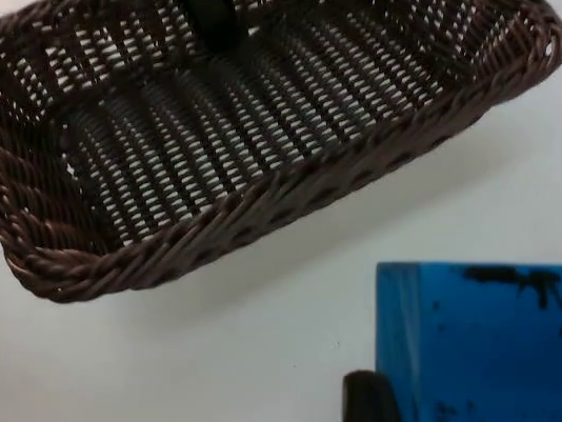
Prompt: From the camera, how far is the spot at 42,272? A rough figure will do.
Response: 0.35 m

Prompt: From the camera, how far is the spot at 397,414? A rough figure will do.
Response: 0.10 m

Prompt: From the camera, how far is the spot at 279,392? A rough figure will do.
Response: 0.43 m

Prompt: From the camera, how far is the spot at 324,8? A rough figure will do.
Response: 0.59 m

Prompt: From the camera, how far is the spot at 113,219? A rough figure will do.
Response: 0.47 m

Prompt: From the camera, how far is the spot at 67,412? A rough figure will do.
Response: 0.42 m

